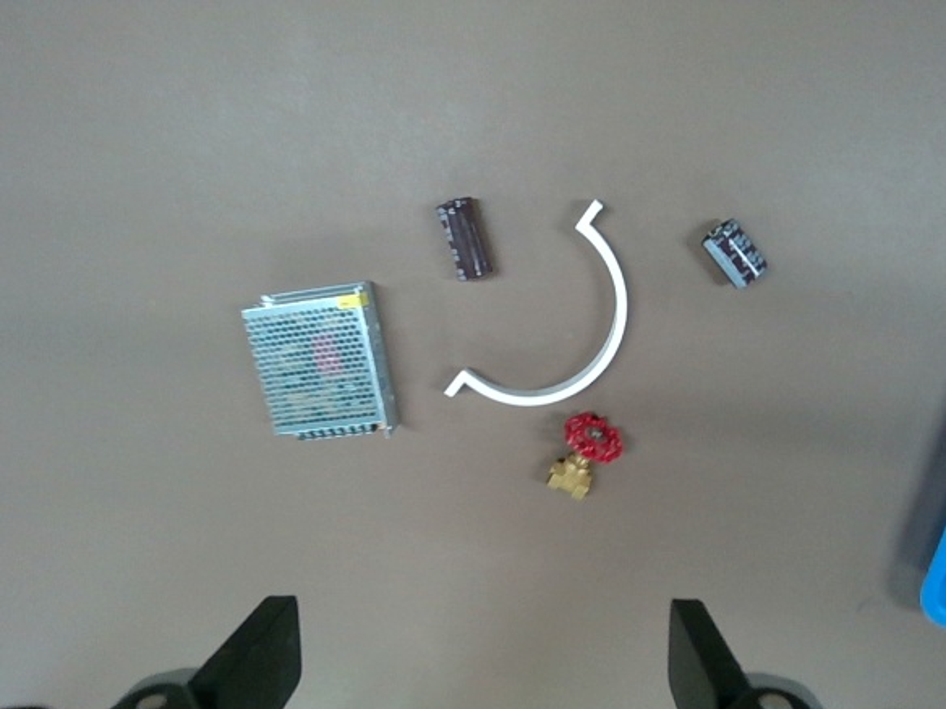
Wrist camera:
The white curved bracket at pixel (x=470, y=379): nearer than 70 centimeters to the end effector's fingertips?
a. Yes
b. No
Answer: a. Yes
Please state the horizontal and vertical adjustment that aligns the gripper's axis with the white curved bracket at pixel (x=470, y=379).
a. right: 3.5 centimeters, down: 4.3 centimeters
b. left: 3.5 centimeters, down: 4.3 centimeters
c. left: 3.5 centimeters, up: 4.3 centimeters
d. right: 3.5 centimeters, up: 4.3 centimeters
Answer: c. left: 3.5 centimeters, up: 4.3 centimeters
